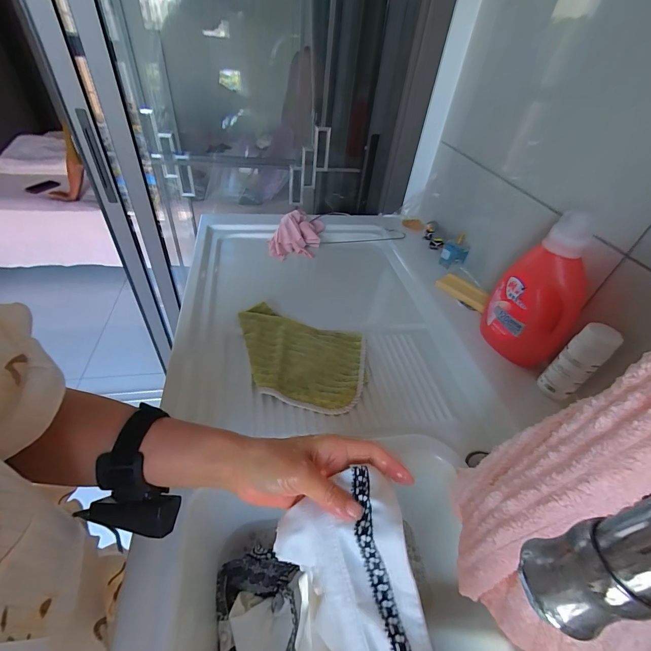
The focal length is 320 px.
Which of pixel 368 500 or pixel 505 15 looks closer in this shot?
pixel 368 500

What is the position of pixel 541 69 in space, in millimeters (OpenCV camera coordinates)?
(619, -734, 922)

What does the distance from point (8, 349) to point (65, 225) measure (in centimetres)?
198.2

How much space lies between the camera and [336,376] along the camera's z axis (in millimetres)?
537

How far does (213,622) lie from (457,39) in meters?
1.193

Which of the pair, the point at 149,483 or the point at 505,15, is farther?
the point at 505,15

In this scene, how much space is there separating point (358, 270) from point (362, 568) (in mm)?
762

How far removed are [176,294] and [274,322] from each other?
646 millimetres

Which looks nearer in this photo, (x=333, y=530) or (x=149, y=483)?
(x=333, y=530)

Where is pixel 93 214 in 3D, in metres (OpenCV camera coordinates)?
(-1.250, -0.598, 1.726)

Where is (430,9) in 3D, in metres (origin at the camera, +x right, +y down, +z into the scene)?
(0.226, -0.680, 0.692)

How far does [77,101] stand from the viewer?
2.350ft

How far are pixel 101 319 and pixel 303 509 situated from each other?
2288 millimetres

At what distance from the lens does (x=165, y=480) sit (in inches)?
10.93

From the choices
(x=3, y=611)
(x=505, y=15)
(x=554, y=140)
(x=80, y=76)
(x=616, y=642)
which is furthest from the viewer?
(x=554, y=140)

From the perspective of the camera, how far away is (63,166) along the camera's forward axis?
184.4cm

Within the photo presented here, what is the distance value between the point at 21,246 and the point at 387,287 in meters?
1.987

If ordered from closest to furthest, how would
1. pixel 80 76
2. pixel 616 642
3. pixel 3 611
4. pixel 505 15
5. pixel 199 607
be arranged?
pixel 3 611, pixel 616 642, pixel 199 607, pixel 80 76, pixel 505 15

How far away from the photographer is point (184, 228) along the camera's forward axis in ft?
6.438

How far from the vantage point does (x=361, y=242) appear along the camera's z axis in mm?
863

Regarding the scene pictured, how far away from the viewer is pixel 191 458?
0.270m

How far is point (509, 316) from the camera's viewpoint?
0.540m

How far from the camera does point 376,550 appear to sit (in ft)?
0.773
